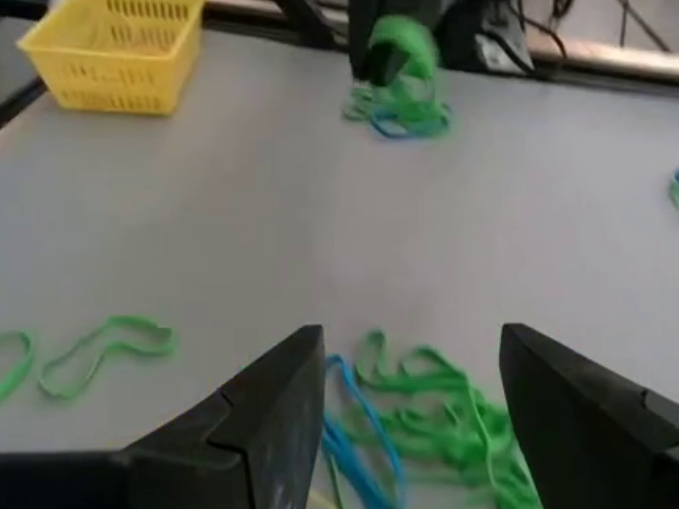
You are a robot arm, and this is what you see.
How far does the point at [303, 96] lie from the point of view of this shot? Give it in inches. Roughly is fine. 19 inches
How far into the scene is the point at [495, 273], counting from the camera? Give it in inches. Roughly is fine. 13 inches
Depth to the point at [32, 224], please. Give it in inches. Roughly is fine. 13 inches
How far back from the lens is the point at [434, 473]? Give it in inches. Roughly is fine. 9 inches
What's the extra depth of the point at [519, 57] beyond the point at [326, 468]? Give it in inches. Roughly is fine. 12 inches
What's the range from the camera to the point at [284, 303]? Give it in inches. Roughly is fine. 12 inches
